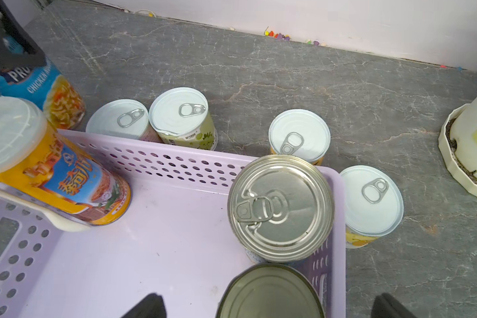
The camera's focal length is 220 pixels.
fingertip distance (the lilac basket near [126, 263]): 24 cm
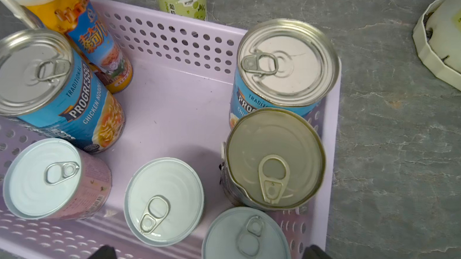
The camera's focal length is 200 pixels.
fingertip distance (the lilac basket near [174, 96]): 23 cm
